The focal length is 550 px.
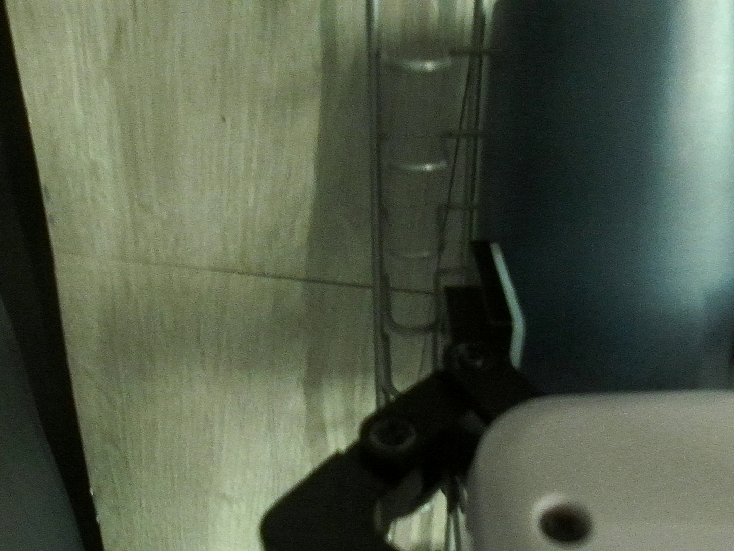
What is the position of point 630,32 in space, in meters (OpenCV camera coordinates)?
(0.056, -0.052, 0.113)

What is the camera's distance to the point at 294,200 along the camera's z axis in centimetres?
21.4

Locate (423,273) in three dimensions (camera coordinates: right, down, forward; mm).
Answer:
(23, -1, 223)

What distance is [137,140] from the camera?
20.9 cm

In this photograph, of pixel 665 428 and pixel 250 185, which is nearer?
pixel 665 428

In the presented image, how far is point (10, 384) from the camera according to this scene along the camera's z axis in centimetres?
27.7

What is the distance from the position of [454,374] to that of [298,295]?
13.6cm

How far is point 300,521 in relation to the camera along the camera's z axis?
89 millimetres

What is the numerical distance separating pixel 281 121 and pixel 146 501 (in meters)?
0.214

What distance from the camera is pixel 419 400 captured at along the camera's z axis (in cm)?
10.6

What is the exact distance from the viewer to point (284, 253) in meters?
0.224

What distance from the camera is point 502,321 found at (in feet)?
0.371

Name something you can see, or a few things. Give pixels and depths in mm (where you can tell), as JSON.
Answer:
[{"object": "smooth blue cylindrical cup", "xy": [625, 183], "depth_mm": 119}, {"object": "grey wire dish rack", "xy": [377, 203]}]

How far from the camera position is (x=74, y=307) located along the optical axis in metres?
0.244

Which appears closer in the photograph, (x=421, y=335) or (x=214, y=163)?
(x=214, y=163)

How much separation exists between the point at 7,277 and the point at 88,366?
56mm

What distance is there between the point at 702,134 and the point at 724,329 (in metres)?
0.047
